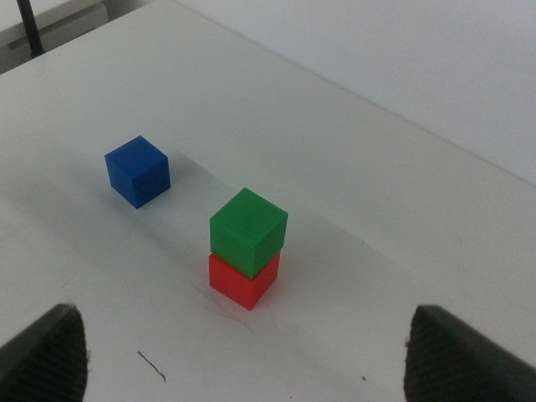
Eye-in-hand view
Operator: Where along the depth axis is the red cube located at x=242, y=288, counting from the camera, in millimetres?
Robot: 498
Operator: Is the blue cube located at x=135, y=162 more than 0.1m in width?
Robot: No.
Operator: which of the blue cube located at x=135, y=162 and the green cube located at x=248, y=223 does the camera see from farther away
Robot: blue cube
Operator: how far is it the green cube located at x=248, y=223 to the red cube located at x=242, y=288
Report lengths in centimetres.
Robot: 7.2
